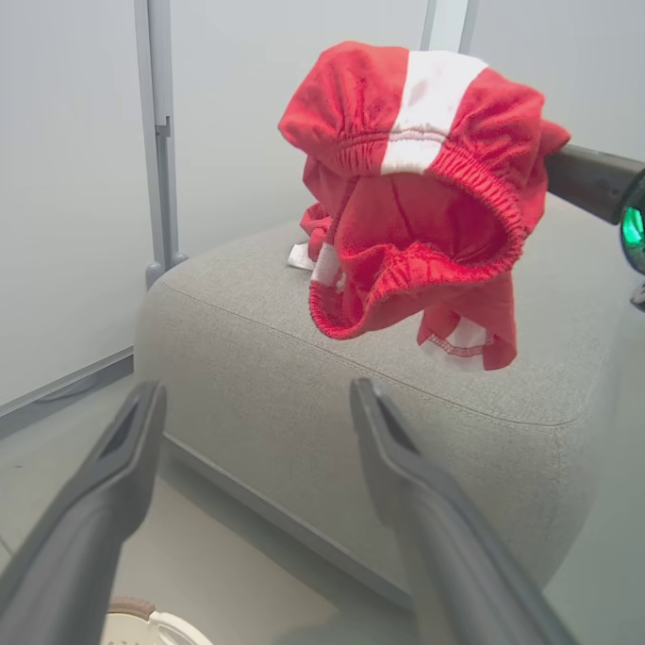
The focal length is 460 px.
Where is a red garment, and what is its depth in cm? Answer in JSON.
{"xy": [422, 135], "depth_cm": 17.2}
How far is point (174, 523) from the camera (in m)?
0.648
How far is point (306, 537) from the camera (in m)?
0.540
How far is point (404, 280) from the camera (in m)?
0.174
